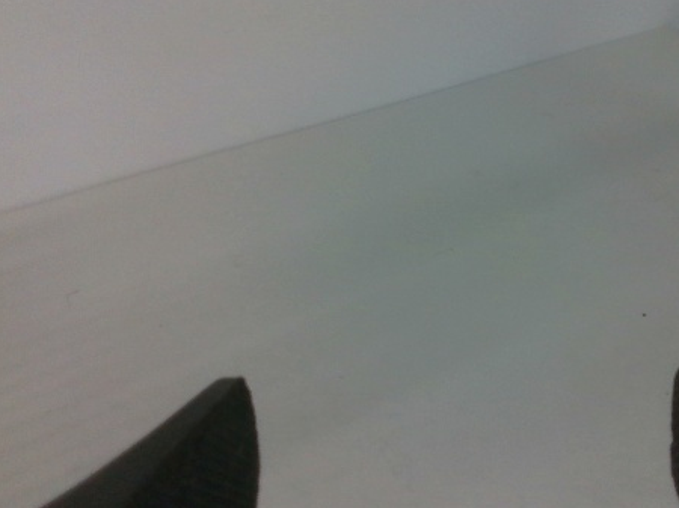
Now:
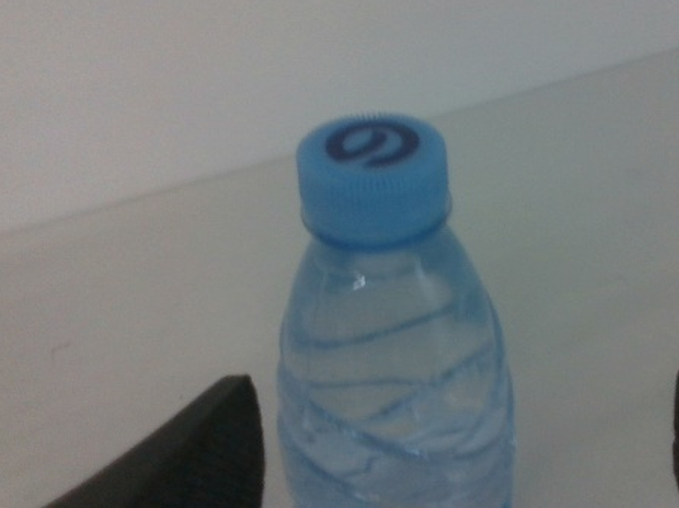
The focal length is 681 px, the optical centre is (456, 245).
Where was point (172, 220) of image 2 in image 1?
[138, 205]
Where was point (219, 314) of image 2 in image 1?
[182, 278]
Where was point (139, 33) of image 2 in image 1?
[108, 71]
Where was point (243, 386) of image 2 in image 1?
on the gripper
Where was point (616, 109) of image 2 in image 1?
[474, 111]
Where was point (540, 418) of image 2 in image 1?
[393, 342]
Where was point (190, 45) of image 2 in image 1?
[147, 77]
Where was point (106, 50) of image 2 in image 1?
[84, 84]
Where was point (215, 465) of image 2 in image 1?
on the gripper
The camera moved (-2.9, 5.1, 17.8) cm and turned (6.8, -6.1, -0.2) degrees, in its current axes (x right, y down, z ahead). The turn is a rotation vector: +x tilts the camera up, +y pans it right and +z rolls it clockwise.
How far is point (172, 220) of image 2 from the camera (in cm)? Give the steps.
In image 1: (138, 205)
Lens distortion: small
Without the rotation = (138, 205) rotated by (-6.8, 6.1, 0.2) degrees = (222, 285)
Disparity in y = 285 - 220 = 65 px
Pixels from centre = 285 - 245 = 40 px
Depth = (focal length * move down - pixels from centre * move ahead) / disparity = (681 * 5.1 - 40 * 17.8) / 65 = (3473.1 - 712) / 65 = 2761.1 / 65 = 42.5 cm
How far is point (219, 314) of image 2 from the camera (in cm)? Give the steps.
In image 1: (182, 278)
Lens distortion: small
Without the rotation = (182, 278) rotated by (-6.8, 6.1, 0.2) degrees = (260, 356)
Disparity in y = 356 - 314 = 42 px
Pixels from centre = 356 - 245 = 111 px
Depth = (focal length * move down - pixels from centre * move ahead) / disparity = (681 * 5.1 - 111 * 17.8) / 42 = (3473.1 - 1975.8) / 42 = 1497.3 / 42 = 35.6 cm
